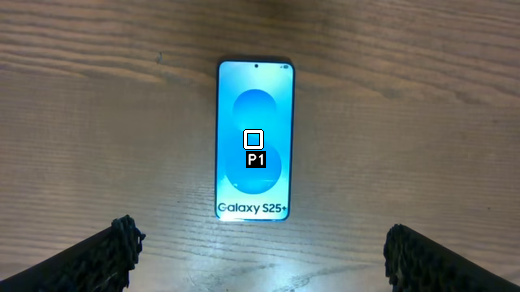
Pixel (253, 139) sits 0.26 m from the camera.
